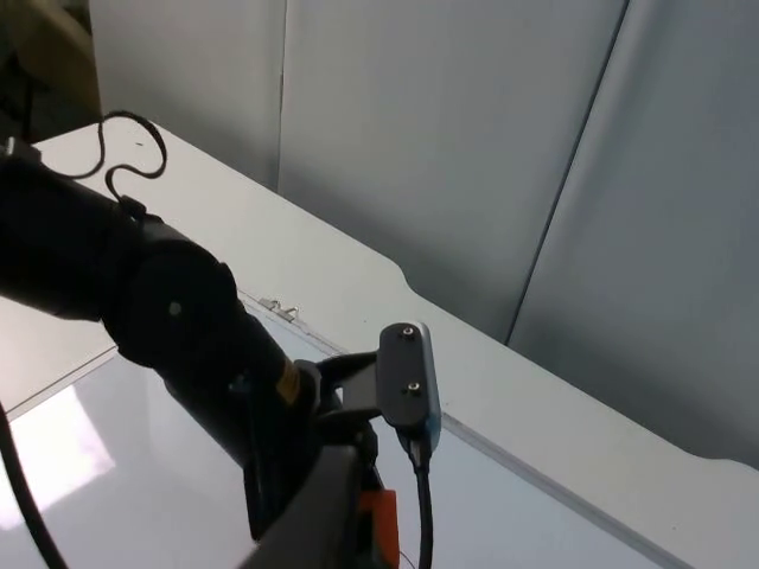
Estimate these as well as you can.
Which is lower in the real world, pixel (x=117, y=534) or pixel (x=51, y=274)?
pixel (x=117, y=534)
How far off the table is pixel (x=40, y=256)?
32.8 cm
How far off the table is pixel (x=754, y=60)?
33.9 cm
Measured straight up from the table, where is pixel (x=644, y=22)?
33.8 cm
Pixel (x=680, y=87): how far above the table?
29.9 cm
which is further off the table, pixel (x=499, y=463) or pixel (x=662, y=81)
pixel (x=662, y=81)
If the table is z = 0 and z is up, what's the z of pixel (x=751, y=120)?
29.5 cm
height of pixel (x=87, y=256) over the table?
32.4 cm
